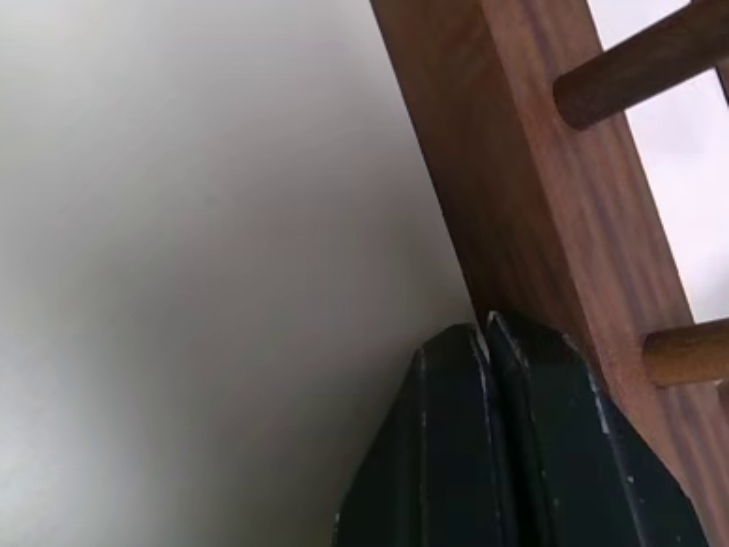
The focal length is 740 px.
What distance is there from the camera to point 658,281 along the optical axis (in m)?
0.101

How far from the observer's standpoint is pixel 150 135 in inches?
3.59

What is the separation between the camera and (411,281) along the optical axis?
104mm

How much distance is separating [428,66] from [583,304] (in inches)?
1.57

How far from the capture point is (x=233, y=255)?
0.301 feet

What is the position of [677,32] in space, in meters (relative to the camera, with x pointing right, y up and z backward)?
(0.035, 0.027, -0.081)

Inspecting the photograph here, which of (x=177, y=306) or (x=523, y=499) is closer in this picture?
(x=523, y=499)

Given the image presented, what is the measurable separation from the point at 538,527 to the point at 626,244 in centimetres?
5.1

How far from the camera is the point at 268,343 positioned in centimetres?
9.1

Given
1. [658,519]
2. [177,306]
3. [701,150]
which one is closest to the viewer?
[658,519]

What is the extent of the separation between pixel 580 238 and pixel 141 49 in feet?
0.196

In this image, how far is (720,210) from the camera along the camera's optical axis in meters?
0.151

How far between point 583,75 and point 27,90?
0.215 ft

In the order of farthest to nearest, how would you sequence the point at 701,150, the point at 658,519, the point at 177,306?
the point at 701,150, the point at 177,306, the point at 658,519

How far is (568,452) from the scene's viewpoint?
6.4 cm

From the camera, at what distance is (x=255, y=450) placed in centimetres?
8.8

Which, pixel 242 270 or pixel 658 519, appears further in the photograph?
pixel 242 270

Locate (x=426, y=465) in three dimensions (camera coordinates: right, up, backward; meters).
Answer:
(0.006, -0.017, -0.065)

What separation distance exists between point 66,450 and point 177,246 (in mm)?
26

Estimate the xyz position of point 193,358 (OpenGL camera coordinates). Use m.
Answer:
(-0.020, -0.010, -0.087)

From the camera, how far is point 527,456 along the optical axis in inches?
2.56

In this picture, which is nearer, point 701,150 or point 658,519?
point 658,519

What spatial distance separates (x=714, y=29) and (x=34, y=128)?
76mm
